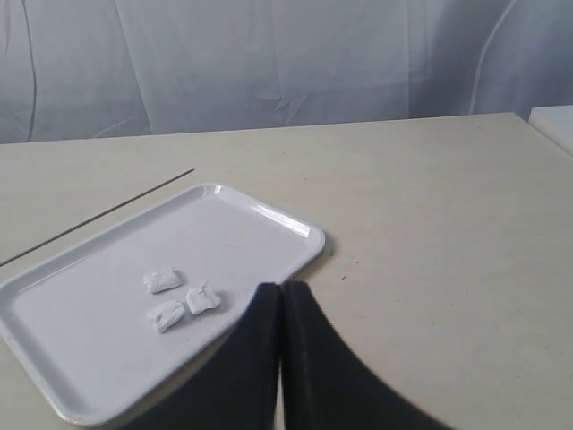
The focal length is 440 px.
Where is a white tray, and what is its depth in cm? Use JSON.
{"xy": [81, 335], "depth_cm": 35.1}
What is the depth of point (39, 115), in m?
0.82
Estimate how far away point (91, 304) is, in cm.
37.9
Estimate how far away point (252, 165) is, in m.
0.58
